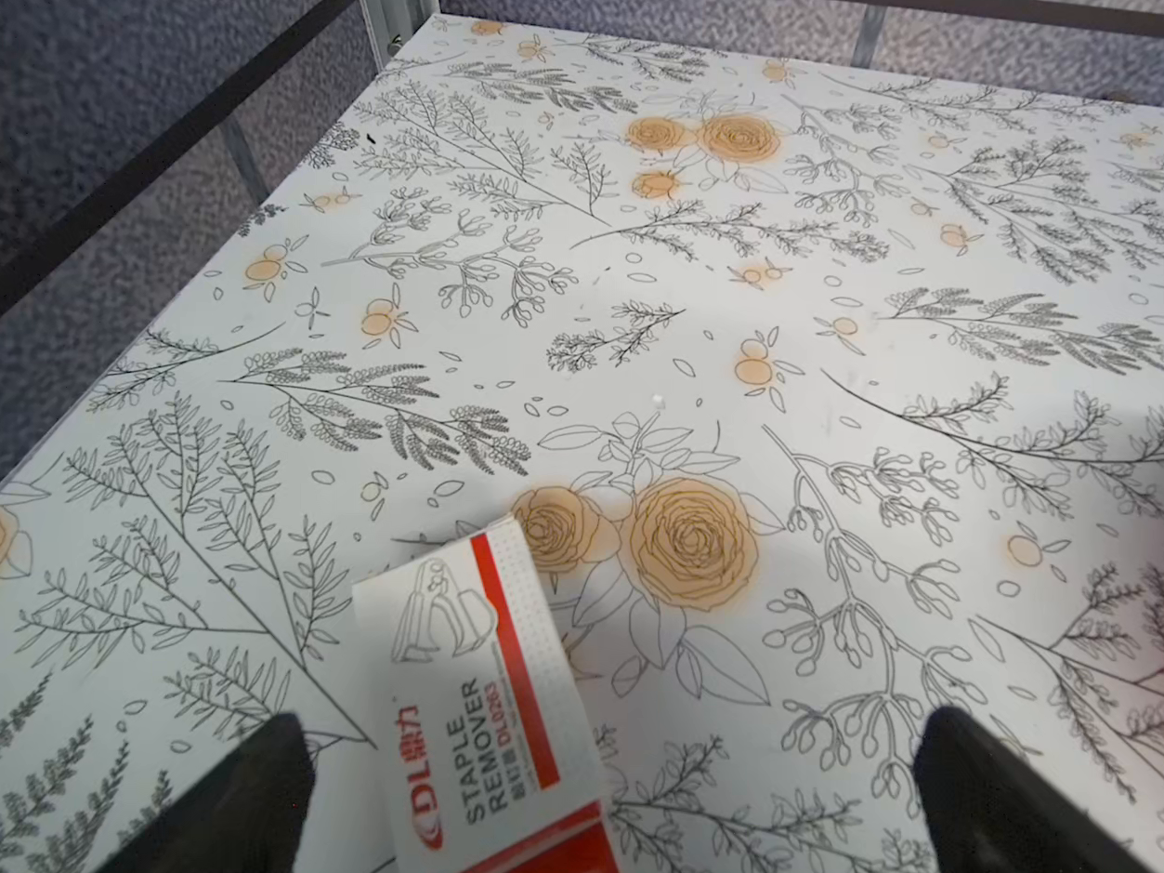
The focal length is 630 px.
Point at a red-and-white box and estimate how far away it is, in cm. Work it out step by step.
Pixel: (490, 755)
Edge pixels: (383, 772), (588, 724)
Span in pixels = √((588 − 383)² + (772 − 724)²) = 211 px
Actual span ≈ 4.1 cm
Depth = focal length × actual span / span in pixels = 630 × 4.1 / 211 = 12.2 cm
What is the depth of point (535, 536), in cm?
18.5
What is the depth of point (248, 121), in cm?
30.4
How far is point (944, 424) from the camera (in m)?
0.209
